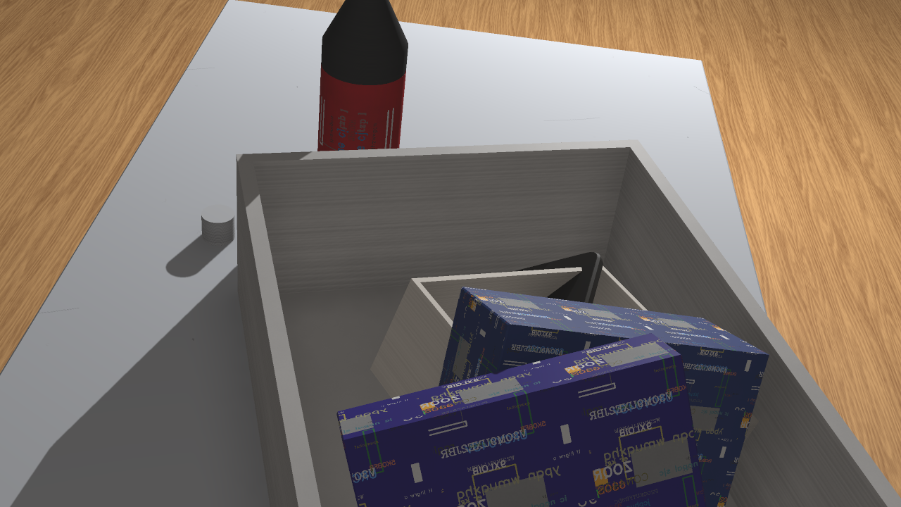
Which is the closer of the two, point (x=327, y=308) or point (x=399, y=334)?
point (x=399, y=334)

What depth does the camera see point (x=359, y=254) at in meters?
0.822

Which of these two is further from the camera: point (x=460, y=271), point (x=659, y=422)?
point (x=460, y=271)

